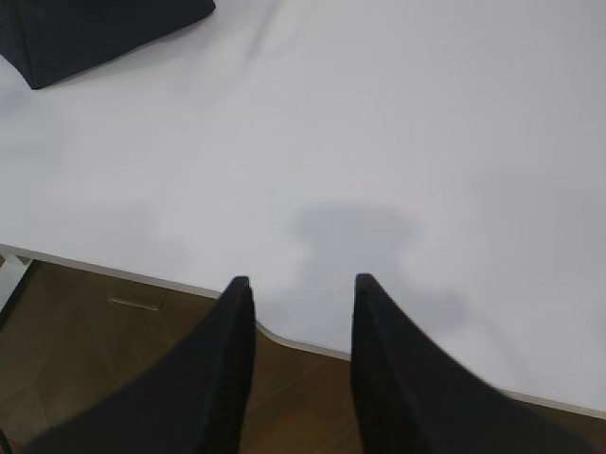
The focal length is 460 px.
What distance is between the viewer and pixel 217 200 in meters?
0.41

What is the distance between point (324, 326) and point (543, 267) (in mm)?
194

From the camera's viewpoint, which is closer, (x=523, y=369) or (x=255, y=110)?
(x=523, y=369)

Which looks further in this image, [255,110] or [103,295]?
[103,295]

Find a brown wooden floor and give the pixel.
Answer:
[114, 377]

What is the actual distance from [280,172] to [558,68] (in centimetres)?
35.3

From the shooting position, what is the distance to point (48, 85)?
0.47 metres

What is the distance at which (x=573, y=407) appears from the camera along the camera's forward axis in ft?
1.10

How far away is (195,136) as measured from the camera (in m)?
0.45

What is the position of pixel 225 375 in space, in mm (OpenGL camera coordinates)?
(-14, -30, -85)

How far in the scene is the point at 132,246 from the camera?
382mm

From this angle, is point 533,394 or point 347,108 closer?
point 533,394

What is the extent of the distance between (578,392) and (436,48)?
0.38 m

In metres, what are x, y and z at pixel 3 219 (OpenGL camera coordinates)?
(-0.249, -0.008, -0.387)

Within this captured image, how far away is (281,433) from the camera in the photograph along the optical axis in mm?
1062

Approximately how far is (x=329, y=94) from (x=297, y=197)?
13.9 centimetres

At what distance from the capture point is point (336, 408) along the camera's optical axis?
1.10 meters

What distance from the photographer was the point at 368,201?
0.42 m
